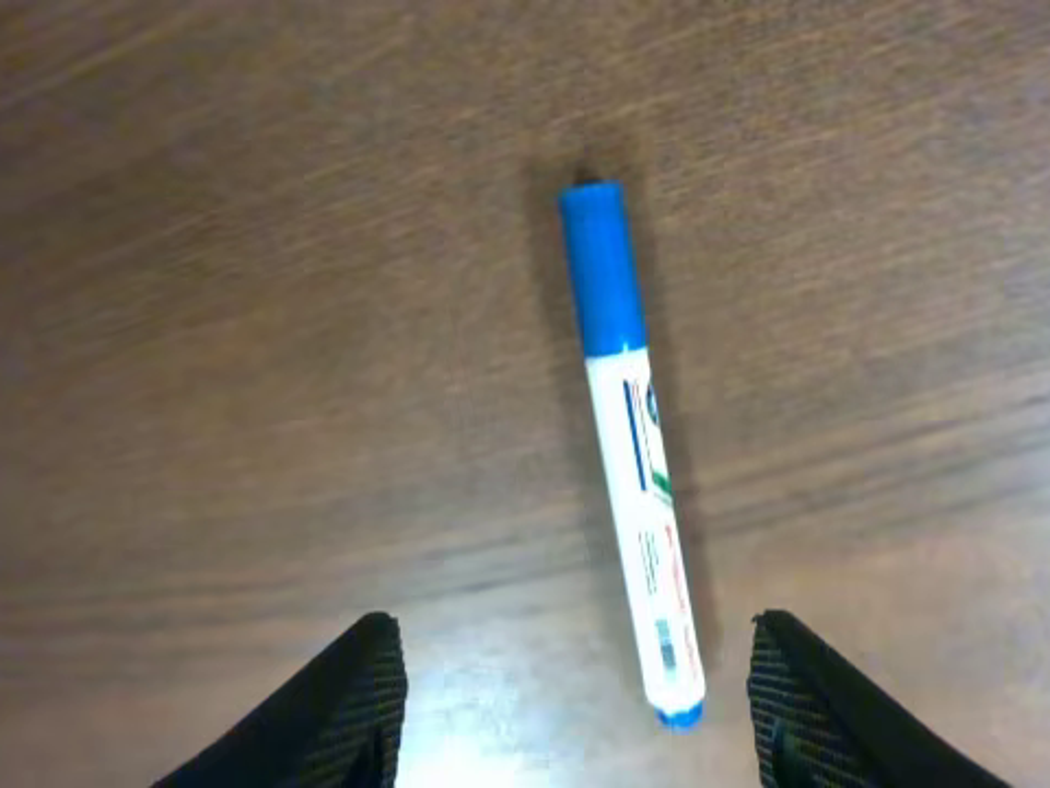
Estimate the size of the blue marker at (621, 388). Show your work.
Actual size ≈ 13.9 cm
Endpoints: (587, 182), (677, 726)
Size in the image = √((677 − 587)² + (726 − 182)²) = 551 px
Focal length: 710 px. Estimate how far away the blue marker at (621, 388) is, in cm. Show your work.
Distance from the camera = focal length × actual size / size in the image = 710 × 13.9 / 551 = 17.9 cm
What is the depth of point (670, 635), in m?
0.179
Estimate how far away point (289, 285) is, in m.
0.188
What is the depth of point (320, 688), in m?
0.071
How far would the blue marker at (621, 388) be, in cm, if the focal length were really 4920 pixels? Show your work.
Distance from the camera = focal length × actual size / size in the image = 4920 × 13.9 / 551 = 124.1 cm
